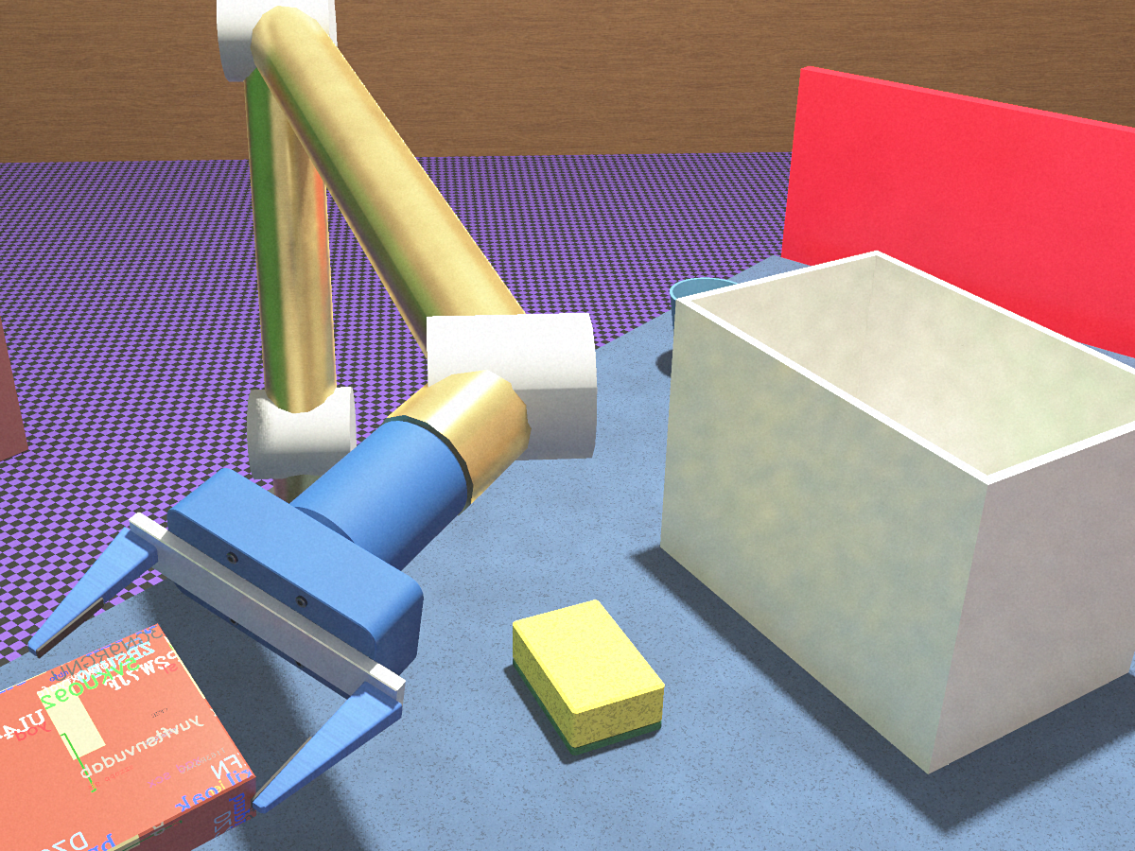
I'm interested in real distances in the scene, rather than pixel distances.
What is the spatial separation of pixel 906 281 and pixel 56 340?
2.38 m

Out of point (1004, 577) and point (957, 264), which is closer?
point (1004, 577)

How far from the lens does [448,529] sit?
1.08 metres

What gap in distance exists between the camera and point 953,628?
784 millimetres

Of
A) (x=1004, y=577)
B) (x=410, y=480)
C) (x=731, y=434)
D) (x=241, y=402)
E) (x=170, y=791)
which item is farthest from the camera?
(x=241, y=402)

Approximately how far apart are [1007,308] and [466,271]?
1.02 m

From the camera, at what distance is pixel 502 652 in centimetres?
93.7

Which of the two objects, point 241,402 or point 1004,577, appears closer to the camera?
point 1004,577

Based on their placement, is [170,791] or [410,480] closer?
[170,791]

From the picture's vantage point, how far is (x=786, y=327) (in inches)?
40.07

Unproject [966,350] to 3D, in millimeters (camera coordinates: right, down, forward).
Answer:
(302, -57, 980)

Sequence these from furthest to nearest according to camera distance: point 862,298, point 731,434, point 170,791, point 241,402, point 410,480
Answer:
1. point 241,402
2. point 862,298
3. point 731,434
4. point 410,480
5. point 170,791

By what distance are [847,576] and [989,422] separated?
0.20m

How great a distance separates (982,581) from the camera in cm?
77.2

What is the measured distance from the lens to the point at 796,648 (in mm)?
929

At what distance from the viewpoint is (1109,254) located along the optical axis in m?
1.41

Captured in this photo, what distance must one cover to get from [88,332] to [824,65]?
2447mm

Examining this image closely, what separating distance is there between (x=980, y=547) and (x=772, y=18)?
3597mm

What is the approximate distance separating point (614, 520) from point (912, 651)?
331mm

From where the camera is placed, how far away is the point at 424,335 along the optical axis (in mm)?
643

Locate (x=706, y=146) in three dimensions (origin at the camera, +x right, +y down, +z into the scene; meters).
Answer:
(0.454, -0.916, 4.244)

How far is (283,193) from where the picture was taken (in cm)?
93.6

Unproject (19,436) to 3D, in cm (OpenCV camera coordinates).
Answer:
(-104.6, 2.1, 247.0)
